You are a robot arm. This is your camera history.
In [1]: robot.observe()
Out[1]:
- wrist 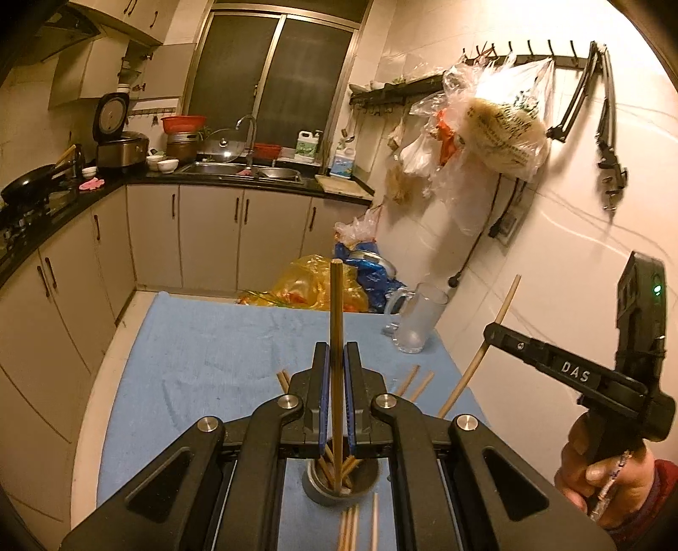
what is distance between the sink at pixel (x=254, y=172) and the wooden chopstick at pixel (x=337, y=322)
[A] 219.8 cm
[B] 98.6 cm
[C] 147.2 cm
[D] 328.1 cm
[C]
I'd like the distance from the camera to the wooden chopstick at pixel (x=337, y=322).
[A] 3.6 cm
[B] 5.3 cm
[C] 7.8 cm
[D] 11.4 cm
[D]
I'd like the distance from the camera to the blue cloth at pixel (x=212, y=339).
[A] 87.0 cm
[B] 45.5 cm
[B]
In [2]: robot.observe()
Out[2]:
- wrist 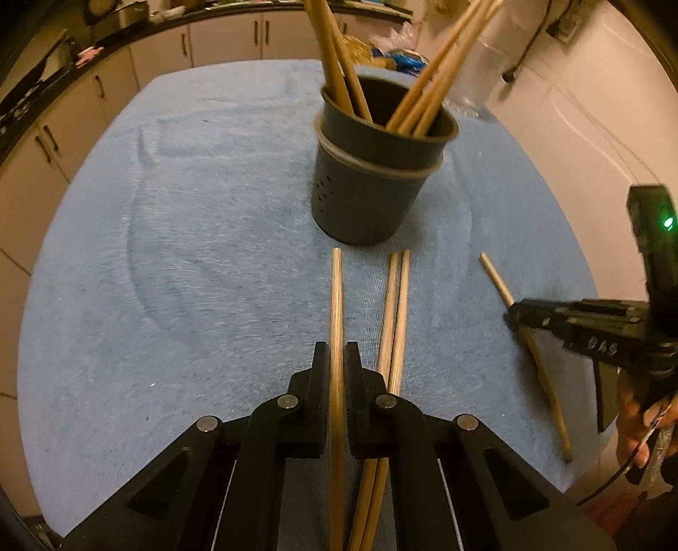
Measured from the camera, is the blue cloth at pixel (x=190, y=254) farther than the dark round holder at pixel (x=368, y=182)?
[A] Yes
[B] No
[A]
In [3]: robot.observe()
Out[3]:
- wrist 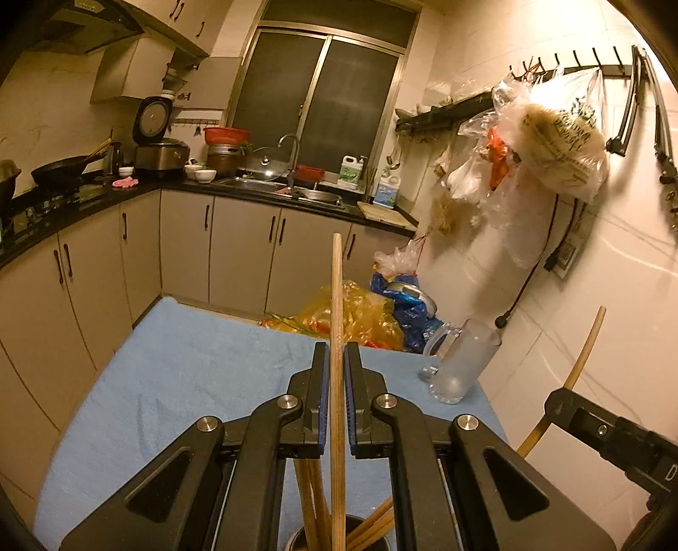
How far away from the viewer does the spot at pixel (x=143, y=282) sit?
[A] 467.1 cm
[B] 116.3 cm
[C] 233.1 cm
[B]
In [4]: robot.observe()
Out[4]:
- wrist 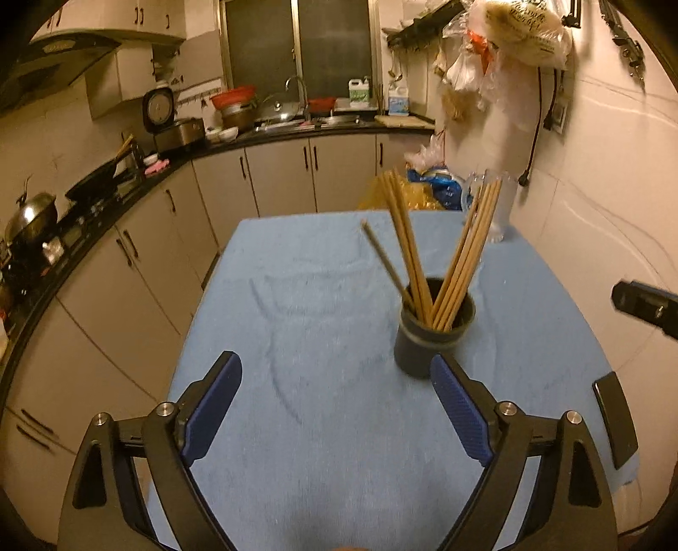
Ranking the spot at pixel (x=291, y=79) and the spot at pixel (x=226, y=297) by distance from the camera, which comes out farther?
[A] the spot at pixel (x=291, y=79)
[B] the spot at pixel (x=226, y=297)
[A]
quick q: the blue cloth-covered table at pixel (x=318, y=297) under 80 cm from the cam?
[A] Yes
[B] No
[A]
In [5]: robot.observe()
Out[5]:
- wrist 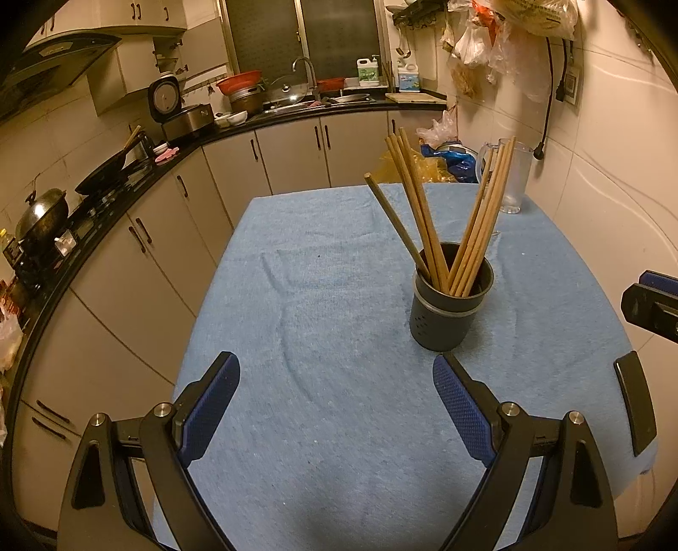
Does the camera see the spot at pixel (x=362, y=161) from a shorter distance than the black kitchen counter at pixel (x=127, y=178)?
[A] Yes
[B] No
[B]
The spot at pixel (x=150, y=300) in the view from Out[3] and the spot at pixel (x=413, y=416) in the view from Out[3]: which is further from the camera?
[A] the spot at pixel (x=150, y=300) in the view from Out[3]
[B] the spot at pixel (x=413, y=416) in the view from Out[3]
[A]
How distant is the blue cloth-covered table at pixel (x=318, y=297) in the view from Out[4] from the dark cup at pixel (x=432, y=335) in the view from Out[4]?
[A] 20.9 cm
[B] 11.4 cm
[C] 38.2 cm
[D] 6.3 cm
[A]
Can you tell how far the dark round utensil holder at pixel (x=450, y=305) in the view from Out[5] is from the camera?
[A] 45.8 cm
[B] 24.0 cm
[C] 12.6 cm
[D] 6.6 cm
[B]
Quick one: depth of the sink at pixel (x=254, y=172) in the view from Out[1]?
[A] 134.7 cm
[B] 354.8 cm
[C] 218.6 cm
[A]
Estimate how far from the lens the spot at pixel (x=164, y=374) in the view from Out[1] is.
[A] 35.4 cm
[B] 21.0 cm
[A]
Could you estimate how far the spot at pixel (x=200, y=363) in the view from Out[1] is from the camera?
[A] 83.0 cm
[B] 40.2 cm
[B]
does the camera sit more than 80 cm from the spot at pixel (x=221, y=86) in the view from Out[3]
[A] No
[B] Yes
[B]
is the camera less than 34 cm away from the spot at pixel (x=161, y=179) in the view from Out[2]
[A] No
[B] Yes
[B]
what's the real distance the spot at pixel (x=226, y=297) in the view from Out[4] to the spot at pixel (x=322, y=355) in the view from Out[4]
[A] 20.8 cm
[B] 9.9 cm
[A]
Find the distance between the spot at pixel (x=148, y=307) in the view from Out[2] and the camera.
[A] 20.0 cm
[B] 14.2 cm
[B]
